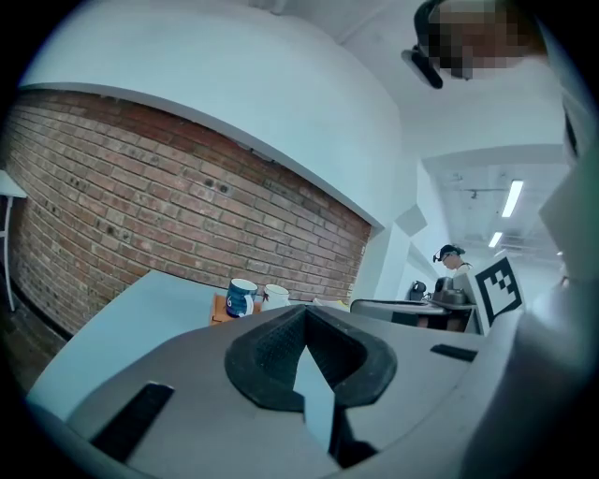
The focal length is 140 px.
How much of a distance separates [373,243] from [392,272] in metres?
0.277

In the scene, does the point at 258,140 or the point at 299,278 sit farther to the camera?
the point at 299,278

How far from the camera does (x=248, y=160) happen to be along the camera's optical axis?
1.984 feet

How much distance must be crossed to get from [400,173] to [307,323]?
4.426ft

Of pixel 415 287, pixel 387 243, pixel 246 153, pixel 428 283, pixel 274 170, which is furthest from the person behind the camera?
pixel 428 283

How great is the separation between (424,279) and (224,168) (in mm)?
3307

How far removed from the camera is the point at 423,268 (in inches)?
78.01

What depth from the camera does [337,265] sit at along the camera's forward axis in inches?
36.77

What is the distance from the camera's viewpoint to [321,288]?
34.63 inches

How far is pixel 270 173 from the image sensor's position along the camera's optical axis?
664 mm

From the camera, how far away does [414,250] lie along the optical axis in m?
1.379

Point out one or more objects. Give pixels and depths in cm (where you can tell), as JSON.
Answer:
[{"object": "brick wall", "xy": [139, 195]}, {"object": "blue cup", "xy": [241, 299], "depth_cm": 31.2}]

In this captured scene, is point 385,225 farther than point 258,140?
Yes

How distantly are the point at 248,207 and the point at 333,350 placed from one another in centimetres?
65.2

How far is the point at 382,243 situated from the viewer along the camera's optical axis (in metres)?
0.970

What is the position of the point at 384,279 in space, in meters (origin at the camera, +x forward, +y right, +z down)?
(0.926, 0.607, 0.299)

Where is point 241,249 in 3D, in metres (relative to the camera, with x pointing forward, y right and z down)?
(0.626, -0.278, 0.051)

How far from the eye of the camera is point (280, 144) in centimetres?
53.8
